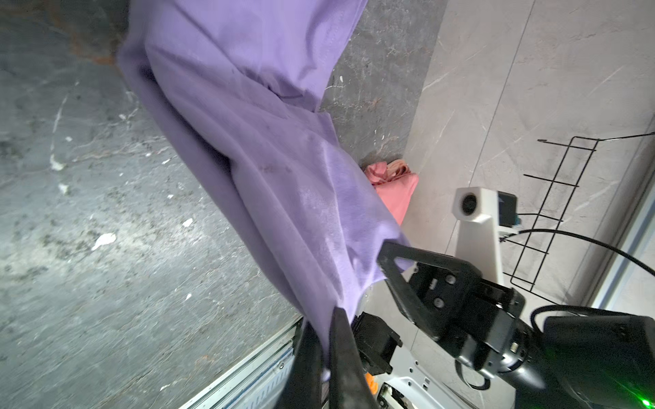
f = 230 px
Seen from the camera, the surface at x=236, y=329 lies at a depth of 284 mm.
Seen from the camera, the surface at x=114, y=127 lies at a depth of 139 mm.
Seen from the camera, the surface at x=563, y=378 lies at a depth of 187 mm.
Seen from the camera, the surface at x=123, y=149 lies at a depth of 145 mm.
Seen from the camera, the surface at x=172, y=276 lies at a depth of 196 mm.
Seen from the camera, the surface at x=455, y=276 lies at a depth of 183 mm.
